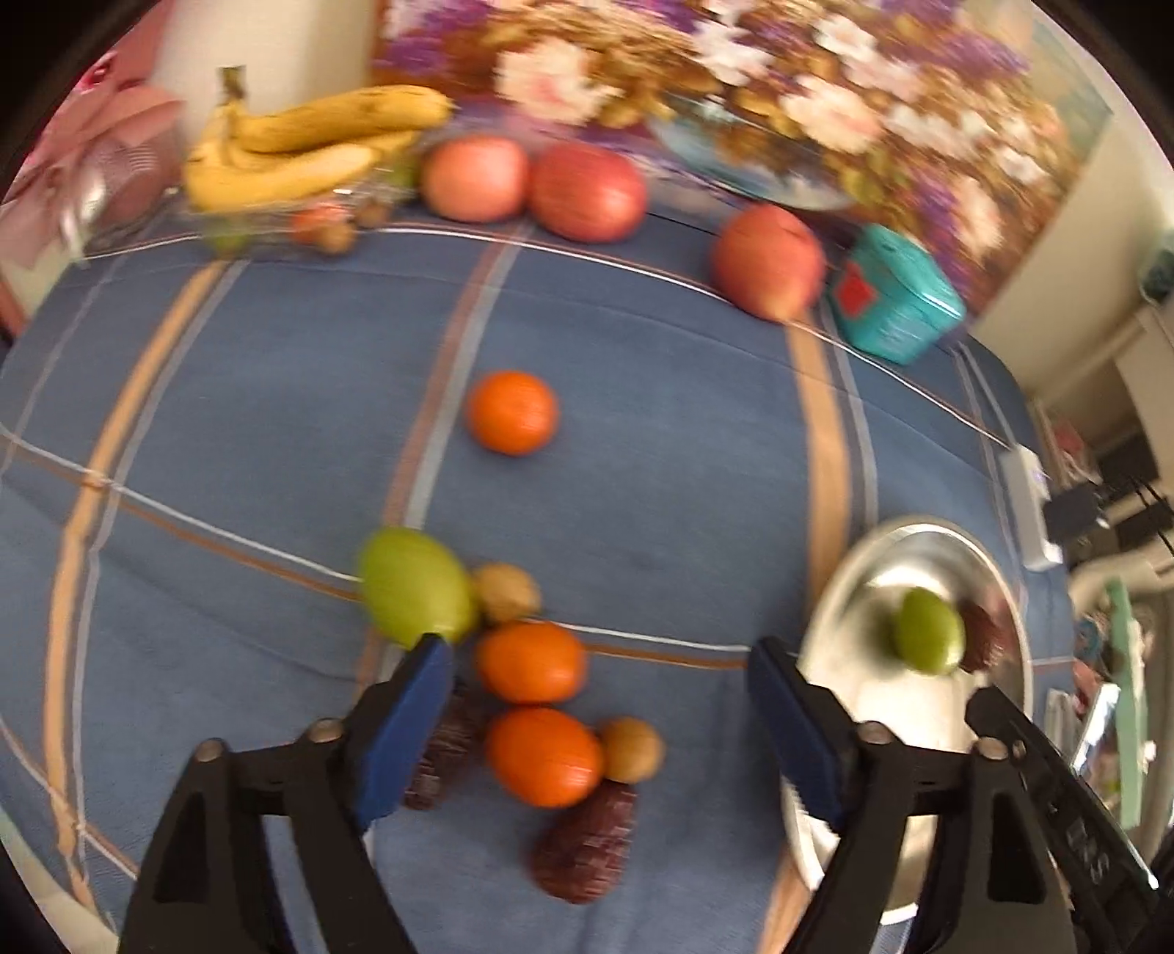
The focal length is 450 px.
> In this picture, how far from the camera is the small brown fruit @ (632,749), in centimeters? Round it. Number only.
14
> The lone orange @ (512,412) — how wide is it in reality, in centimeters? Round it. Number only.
4
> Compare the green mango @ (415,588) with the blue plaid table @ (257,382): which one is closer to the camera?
green mango
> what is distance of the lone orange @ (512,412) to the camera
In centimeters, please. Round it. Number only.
18
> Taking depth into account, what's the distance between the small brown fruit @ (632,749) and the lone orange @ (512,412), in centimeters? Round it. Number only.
14
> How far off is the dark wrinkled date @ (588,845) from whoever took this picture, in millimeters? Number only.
127
